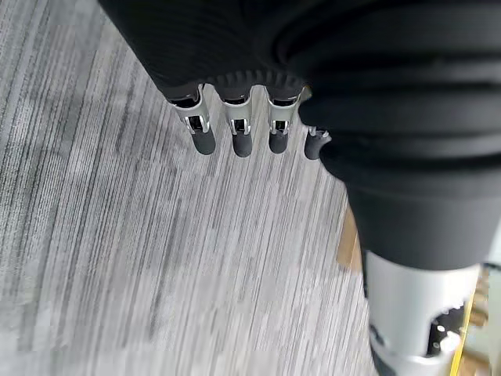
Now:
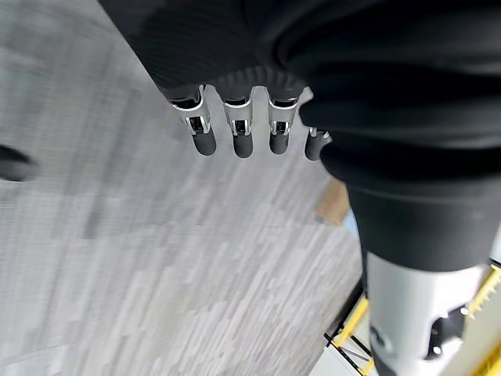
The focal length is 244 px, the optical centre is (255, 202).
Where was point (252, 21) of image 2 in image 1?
on the gripper
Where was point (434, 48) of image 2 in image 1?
on the gripper
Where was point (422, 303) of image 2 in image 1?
on the gripper
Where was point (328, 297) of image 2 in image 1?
hidden
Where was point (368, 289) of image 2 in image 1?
on the gripper
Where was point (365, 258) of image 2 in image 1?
on the gripper
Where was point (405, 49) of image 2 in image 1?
on the gripper
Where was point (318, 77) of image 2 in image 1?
on the gripper
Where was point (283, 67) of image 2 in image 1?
on the gripper
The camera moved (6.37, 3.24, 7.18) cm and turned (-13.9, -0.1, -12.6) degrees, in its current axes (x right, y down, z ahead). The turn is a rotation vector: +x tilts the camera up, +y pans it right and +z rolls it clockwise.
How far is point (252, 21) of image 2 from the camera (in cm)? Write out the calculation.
Same point in image 1: it moves with the camera, so can't triangulate
Depth ≈ 6.2 cm
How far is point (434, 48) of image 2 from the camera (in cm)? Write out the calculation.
Same point in image 1: it moves with the camera, so can't triangulate
Depth ≈ 4.2 cm
